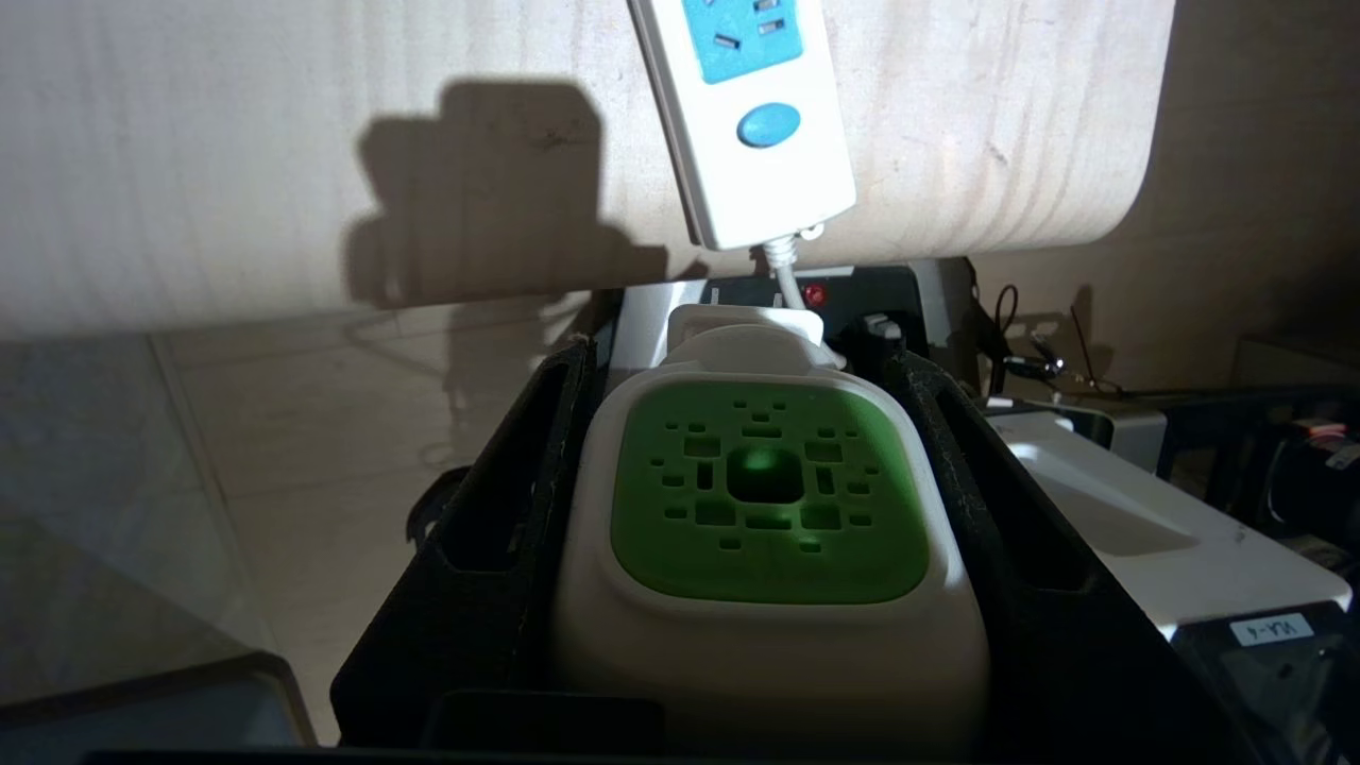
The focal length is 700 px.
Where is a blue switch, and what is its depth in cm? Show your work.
Location: (771, 120)
Opposite edges: (739, 139), (796, 110)
Size in pixels = √((796 - 739)² + (139 - 110)²) = 64 px
Real size ≈ 2.0 cm
Depth = focal length · real size / size in pixels = 700 · 2.0 / 64 = 21.9 cm
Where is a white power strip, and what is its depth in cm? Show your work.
Location: (738, 54)
Opposite edges: (665, 128), (835, 96)
Size in pixels = √((835 - 665)² + (128 - 96)²) = 173 px
Real size ≈ 5.5 cm
Depth = focal length · real size / size in pixels = 700 · 5.5 / 173 = 22.3 cm
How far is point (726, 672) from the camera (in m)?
0.072
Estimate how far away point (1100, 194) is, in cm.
28.1
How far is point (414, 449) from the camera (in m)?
1.075
